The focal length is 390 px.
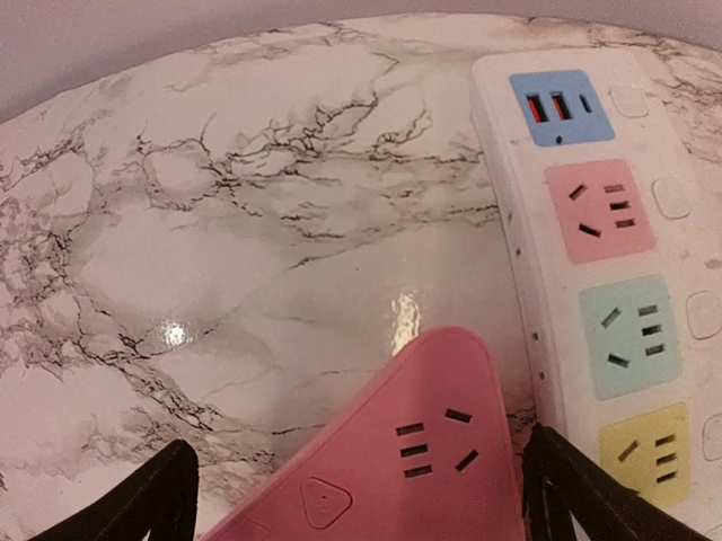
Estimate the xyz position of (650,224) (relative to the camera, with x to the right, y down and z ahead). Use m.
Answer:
(0.099, -0.014, 0.103)

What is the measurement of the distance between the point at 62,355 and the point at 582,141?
27.2cm

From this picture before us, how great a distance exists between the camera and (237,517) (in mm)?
94

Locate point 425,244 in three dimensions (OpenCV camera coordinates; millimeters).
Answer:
(29, -9, 150)

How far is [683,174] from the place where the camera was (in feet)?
0.340

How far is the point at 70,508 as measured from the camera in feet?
0.500

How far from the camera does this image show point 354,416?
0.104m

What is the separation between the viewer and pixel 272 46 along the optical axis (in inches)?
7.91

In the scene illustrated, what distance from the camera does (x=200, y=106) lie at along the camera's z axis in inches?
7.88

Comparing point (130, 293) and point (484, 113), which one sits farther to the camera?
point (130, 293)

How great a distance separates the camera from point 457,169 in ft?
0.509

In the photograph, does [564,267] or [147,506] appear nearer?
[147,506]

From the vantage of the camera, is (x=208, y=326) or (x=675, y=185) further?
(x=208, y=326)

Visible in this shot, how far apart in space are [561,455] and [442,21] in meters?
0.207

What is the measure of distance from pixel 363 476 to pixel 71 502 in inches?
7.40

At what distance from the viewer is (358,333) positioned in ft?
0.480

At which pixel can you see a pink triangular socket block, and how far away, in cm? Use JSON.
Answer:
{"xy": [416, 450], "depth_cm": 9.9}

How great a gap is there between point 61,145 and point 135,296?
0.167 m
